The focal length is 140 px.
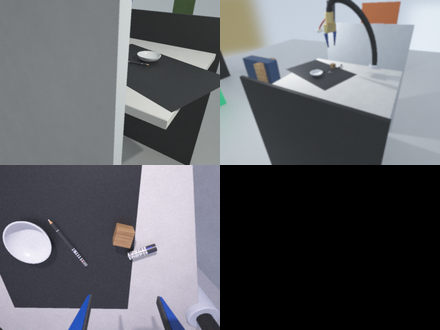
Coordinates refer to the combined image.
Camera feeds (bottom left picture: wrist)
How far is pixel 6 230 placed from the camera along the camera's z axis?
28.5 cm

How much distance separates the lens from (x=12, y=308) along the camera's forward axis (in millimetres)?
431

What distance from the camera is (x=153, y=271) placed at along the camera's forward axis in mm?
362

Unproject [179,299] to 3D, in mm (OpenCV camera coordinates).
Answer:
(201, 151, 408)

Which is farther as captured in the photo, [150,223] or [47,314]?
[47,314]

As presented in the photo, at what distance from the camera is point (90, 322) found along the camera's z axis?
45.8 cm

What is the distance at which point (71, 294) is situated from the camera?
402mm

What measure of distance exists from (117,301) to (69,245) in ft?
0.71

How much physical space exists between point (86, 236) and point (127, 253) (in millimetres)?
101

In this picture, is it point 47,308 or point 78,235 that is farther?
point 47,308

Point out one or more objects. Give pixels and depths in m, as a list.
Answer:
- battery (142, 251): 0.315 m
- pencil (68, 243): 0.318 m
- bowl (27, 242): 0.321 m
- block (123, 235): 0.277 m

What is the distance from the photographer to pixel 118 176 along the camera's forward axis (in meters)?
0.26

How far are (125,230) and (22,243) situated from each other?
0.24 meters

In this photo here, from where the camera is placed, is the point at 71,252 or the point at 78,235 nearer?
the point at 78,235

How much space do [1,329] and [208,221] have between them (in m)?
1.06

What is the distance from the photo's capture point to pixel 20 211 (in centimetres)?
29.2

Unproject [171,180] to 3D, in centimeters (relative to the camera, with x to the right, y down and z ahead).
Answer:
(11.6, -12.6, 26.4)

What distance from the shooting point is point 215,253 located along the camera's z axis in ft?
2.20
